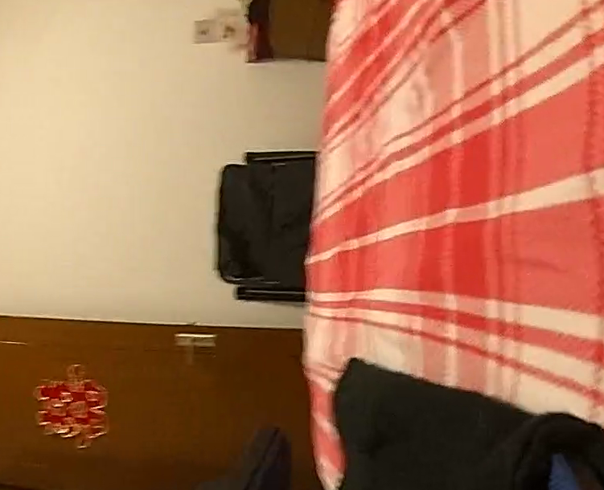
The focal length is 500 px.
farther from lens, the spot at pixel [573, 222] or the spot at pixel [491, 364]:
The spot at pixel [491, 364]
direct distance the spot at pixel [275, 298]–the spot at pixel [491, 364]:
193.2 centimetres
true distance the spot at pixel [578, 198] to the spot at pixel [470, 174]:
7.2 centimetres
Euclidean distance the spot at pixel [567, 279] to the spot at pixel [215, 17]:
217.1 centimetres
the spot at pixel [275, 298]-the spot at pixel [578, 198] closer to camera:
The spot at pixel [578, 198]
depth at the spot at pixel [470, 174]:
18.0 centimetres
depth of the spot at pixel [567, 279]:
11.3 centimetres
